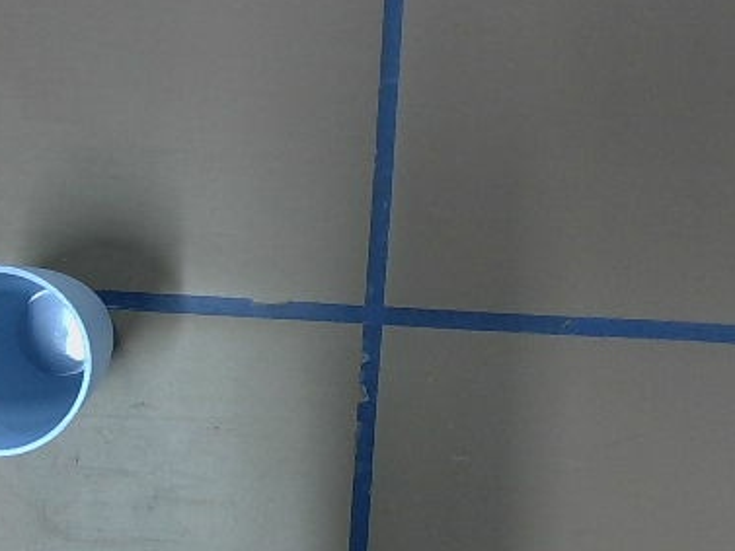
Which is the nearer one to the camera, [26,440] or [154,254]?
[26,440]

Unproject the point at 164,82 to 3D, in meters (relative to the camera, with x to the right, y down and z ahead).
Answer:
(-0.105, -0.100, 0.463)

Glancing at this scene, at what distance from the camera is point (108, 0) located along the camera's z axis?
458 millimetres

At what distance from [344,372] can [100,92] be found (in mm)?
194

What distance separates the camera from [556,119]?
480mm

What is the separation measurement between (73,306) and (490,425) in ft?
0.747

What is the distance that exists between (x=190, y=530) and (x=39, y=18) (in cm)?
28.0

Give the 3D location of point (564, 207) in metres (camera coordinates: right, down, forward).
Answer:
(0.102, -0.035, 0.483)

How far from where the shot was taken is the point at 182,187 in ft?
1.530

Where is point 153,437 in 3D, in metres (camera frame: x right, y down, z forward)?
(-0.114, 0.086, 0.472)

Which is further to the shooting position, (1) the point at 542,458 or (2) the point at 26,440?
(1) the point at 542,458

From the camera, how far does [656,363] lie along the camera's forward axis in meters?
0.492

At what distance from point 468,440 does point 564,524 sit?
6.9 centimetres

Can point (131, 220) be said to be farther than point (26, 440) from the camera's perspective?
Yes

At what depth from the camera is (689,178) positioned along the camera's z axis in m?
0.488

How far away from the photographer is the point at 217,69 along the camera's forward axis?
1.525ft

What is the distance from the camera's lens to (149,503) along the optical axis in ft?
1.554

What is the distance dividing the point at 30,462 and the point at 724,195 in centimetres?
39.2

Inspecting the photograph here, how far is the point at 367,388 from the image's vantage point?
0.480 m

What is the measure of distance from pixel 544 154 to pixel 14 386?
29.5 centimetres

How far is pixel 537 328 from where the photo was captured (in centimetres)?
48.5
